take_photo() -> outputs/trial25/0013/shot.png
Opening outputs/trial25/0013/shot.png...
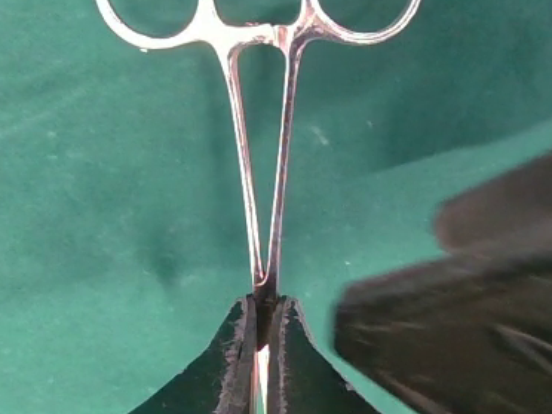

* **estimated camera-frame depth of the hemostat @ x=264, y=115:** 14.6 cm.
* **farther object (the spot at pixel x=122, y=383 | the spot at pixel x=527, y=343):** The spot at pixel x=122, y=383.
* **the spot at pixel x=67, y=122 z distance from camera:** 13.9 cm.
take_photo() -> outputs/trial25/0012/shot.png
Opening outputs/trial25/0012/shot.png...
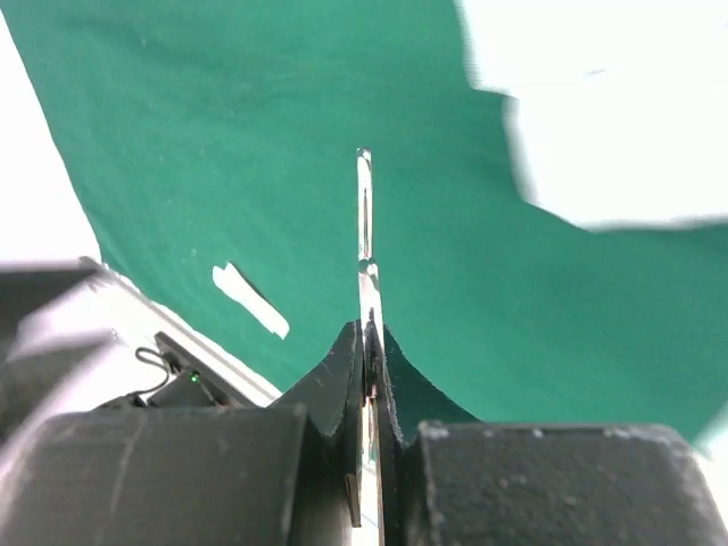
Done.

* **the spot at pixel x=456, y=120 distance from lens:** 18.6 cm.
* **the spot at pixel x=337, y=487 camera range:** 5.6 cm.
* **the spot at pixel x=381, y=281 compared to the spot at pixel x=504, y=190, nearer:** The spot at pixel x=504, y=190.
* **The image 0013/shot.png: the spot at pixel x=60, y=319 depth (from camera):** 16.7 cm.
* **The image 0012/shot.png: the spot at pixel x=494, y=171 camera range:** 18.7 cm.
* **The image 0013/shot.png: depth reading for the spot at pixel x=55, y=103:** 13.6 cm.
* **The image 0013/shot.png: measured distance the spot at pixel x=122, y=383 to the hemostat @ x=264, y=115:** 9.8 cm.
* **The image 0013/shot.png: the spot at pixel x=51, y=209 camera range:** 15.0 cm.
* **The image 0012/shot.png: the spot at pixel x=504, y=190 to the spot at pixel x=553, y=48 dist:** 5.6 cm.
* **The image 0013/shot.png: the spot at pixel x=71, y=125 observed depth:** 14.0 cm.
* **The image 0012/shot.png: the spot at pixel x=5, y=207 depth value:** 55.5 cm.
